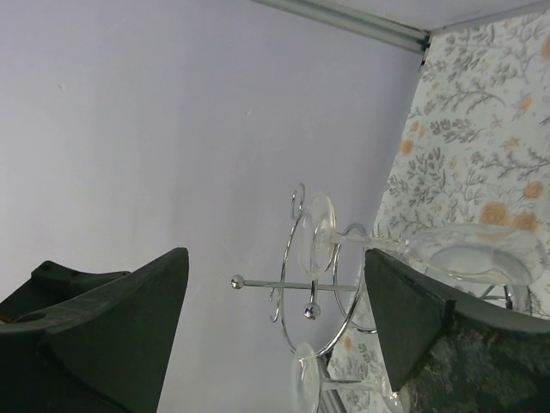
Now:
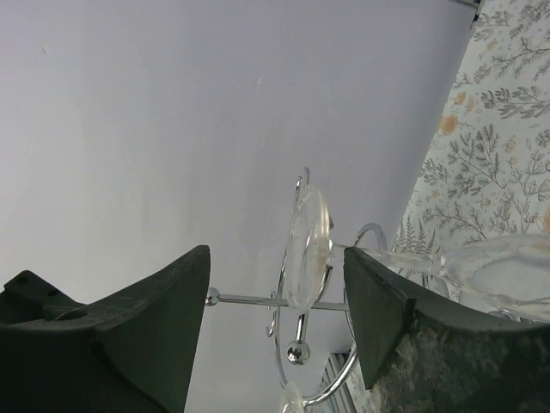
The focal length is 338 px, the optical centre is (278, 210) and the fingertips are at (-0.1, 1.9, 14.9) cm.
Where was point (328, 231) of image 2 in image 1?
[335, 224]
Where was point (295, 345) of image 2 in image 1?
[310, 306]
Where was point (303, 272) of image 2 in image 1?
[314, 252]
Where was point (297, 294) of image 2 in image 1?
[310, 268]
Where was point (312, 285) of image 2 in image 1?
[324, 260]
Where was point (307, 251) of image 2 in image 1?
[315, 238]
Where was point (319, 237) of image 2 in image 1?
[327, 228]
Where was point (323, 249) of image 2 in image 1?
[332, 237]
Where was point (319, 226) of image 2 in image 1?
[327, 220]
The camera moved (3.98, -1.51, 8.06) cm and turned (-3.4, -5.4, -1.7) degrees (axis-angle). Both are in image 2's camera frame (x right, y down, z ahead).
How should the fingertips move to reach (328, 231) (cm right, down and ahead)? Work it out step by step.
Same point in image 1: (335, 224)
Lens distortion: small
Corrected for the turn = (335, 224) rotated by (3.4, 5.4, 1.7) degrees = (368, 206)
Shift in x = 368 - 328 = 40 px
Pixels from centre = 368 - 278 = 90 px
Depth = (focal length × move right - pixels from centre × move ahead) / shift = (338 × 3.98 - 90 × 8.06) / 40 = (1345.24 - 725.4) / 40 = 619.84 / 40 = 15.5 cm
Right of the camera = (x - centre x) × depth / focal length = (328 - 278) × 15.5 / 338 = 2.3 cm
Down from the camera = (y - centre y) × depth / focal length = (231 - 210) × 15.5 / 338 = 1.0 cm
From the fingertips = (right, down, depth) - fingertips = (2.3, 1.0, 15.5) - (-0.1, 1.9, 14.9) = (2.4, -0.9, 0.6) cm
Between the fingers? maybe
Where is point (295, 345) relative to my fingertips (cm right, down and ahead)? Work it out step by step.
Same point in image 1: (310, 306)
Lens distortion: small
Corrected for the turn = (310, 306) rotated by (3.4, 5.4, 1.7) degrees = (339, 287)
Shift in y = 287 - 345 = -58 px
Pixels from centre = 287 - 210 = 77 px
Depth = (focal length × move down - pixels from centre × move ahead) / shift = (338 × (-1.51) - 77 × 8.06) / (-58) = (-510.38 - 620.62) / (-58) = -1131 / (-58) = 19.5 cm
Right of the camera = (x - centre x) × depth / focal length = (295 - 278) × 19.5 / 338 = 1.0 cm
Down from the camera = (y - centre y) × depth / focal length = (345 - 210) × 19.5 / 338 = 7.8 cm
From the fingertips = (right, down, depth) - fingertips = (1.0, 7.8, 19.5) - (-0.1, 1.9, 14.9) = (1.1, 5.9, 4.6) cm
Between the fingers? no
